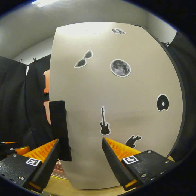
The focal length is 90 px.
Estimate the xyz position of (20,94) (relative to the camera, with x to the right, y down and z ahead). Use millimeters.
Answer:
(-667, -41, 542)

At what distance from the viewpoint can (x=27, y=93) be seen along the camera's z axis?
21.52 inches

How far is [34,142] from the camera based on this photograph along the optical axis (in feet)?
1.929

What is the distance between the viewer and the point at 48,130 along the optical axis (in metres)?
0.565

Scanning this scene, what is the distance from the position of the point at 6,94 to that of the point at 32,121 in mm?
464

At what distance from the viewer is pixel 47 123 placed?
559 millimetres

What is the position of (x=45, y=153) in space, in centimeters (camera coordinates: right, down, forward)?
(-6.1, 8.0, 7.3)

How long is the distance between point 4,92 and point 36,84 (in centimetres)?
46.6

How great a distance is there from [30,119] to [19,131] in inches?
11.72

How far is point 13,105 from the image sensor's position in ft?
1.746

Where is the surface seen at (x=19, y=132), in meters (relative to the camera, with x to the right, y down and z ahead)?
(-0.785, 0.410, 0.555)

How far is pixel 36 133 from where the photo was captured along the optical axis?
1.849 feet

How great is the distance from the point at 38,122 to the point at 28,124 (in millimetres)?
151

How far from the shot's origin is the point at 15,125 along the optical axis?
21.17 inches

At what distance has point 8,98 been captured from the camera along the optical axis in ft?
1.690

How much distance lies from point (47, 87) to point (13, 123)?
24.06 inches

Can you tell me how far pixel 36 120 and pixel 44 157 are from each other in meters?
0.661

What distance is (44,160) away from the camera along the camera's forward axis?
0.184 ft
